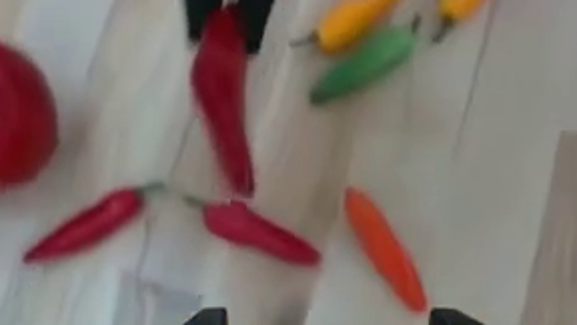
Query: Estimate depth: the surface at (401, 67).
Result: 0.308 m, roughly.
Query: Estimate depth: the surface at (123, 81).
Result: 0.308 m, roughly.
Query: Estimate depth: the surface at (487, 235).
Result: 0.283 m, roughly.
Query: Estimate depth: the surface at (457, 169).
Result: 0.292 m, roughly.
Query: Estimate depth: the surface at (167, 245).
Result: 0.284 m, roughly.
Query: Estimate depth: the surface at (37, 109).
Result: 0.261 m, roughly.
